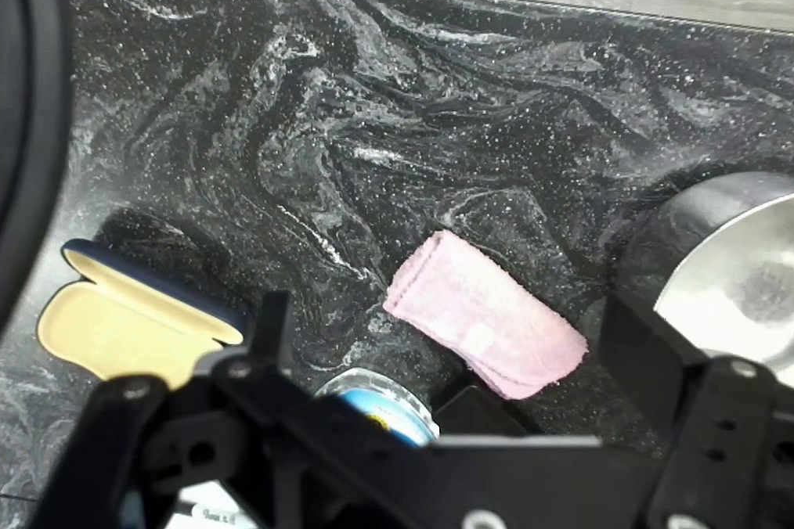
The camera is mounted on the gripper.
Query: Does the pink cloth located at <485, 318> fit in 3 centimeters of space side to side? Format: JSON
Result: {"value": false}
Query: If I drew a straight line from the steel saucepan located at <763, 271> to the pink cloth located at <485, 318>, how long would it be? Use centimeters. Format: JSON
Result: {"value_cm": 20}
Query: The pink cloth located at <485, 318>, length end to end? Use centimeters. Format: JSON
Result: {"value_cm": 15}
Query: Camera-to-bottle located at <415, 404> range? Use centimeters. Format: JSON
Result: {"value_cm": 48}
